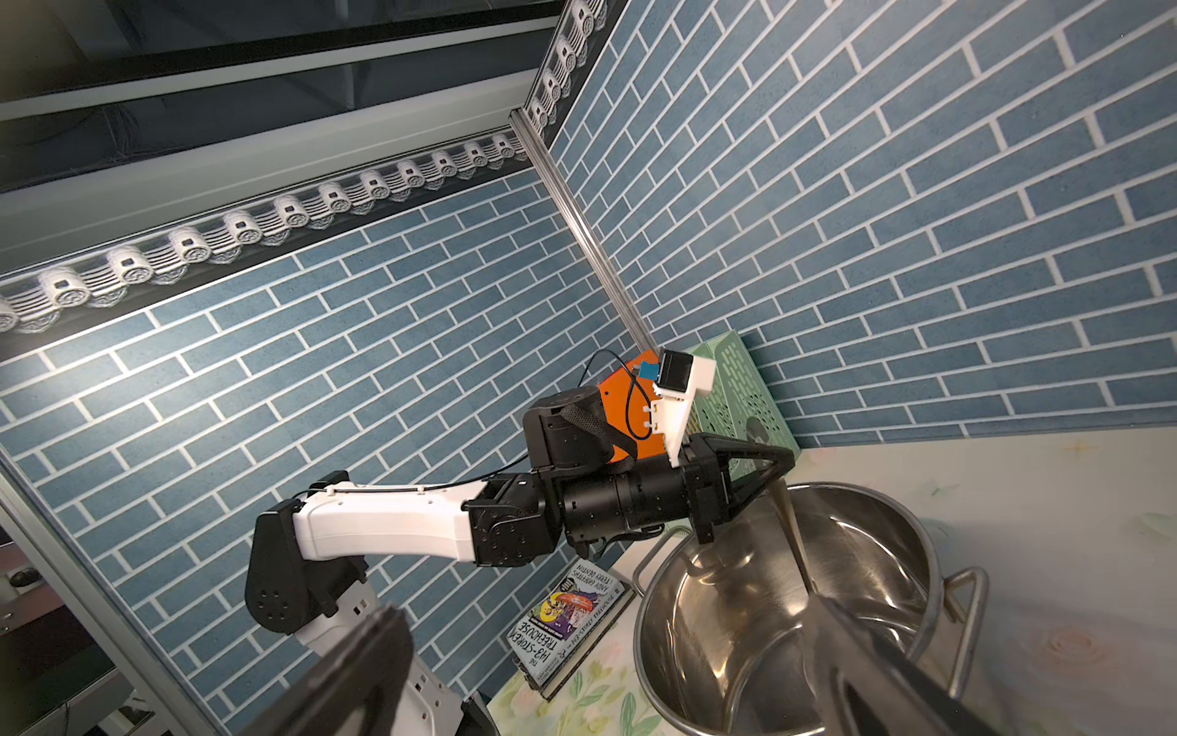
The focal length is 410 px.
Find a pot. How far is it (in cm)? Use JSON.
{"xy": [717, 635], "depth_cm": 46.6}
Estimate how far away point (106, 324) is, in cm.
62.4
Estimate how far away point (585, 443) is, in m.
0.35
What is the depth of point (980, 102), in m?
0.47
